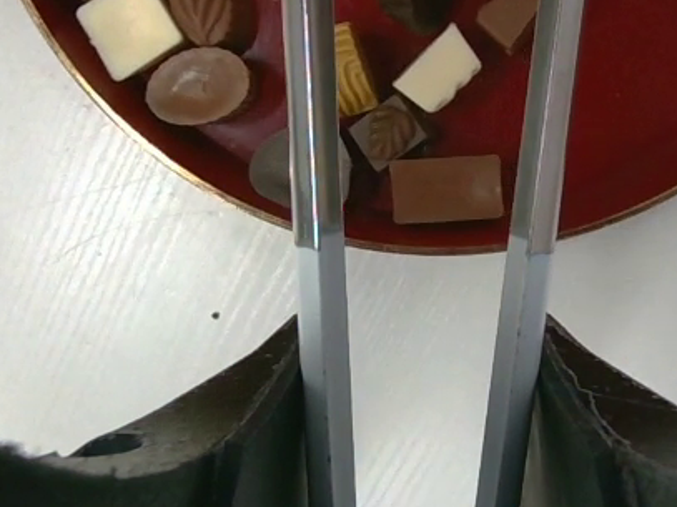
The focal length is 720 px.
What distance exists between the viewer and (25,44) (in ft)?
0.894

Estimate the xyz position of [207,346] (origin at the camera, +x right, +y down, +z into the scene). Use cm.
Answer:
(-4.8, 3.5, 27.9)

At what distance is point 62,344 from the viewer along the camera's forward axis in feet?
0.947

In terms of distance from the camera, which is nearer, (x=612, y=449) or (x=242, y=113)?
(x=612, y=449)

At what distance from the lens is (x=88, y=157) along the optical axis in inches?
10.83

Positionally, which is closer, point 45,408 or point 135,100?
point 135,100

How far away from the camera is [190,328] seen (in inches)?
10.97

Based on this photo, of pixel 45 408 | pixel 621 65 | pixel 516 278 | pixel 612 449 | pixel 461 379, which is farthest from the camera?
pixel 45 408

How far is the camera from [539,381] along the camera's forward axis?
0.332ft

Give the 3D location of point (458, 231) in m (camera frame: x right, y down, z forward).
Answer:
(0.040, -0.007, 0.234)

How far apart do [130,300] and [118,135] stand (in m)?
0.061

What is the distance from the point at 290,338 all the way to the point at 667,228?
177 millimetres

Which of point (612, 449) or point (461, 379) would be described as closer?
point (612, 449)

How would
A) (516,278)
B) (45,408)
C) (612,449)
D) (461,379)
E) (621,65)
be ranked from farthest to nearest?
(45,408) > (461,379) > (621,65) > (516,278) > (612,449)

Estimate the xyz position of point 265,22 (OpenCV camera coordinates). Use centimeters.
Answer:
(-2.5, -8.0, 25.1)

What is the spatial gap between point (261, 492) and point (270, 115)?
0.193 m

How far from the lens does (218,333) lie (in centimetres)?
27.7

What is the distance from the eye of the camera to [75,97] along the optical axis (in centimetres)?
27.2

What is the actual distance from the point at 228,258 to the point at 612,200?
13.8 cm

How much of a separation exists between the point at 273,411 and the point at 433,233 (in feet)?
0.501

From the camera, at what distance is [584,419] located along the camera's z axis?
0.266 ft

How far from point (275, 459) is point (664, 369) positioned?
8.17 inches

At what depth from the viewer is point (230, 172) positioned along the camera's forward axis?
250 mm
